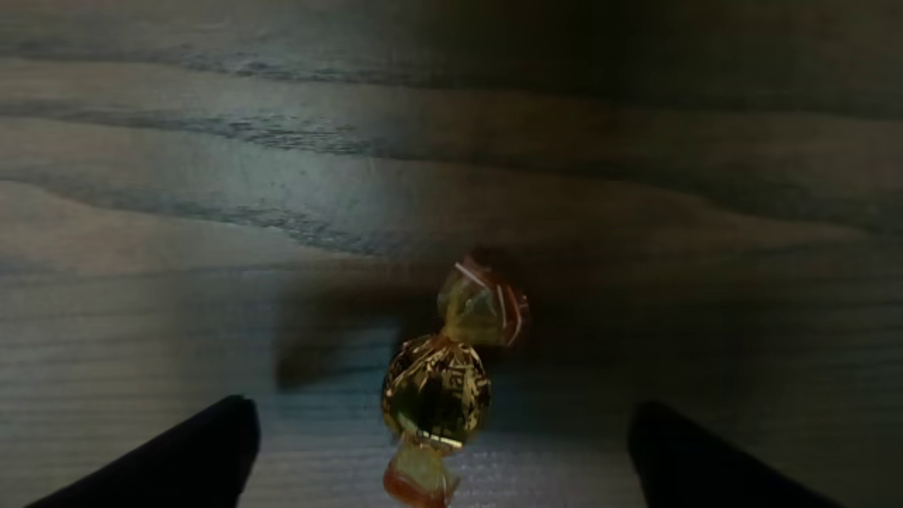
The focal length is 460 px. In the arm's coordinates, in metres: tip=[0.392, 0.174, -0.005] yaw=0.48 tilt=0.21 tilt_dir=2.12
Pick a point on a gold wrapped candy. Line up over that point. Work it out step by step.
Gold wrapped candy: pixel (440, 384)
Where the gripper would land: (450, 400)
Gap right in the image: about -0.002 m
Gap up in the image: about 0.007 m
Image right, in the arm's axes = (cos(yaw), sin(yaw)) = (cos(0.48), sin(0.48)) = (0.887, 0.462)
Image up, in the arm's axes = (-sin(yaw), cos(yaw)) = (-0.462, 0.887)
Move = gap right * image right + gap up * image up = -0.002 * (0.887, 0.462) + 0.007 * (-0.462, 0.887) = (-0.005, 0.005) m
Goal = tip + move = (0.392, 0.174) + (-0.005, 0.005) = (0.387, 0.179) m
Distance to move = sqrt((-0.005)^2 + 0.005^2) = 0.007 m
Lined up already (within 0.02 m)? 0.007 < 0.02, so yes
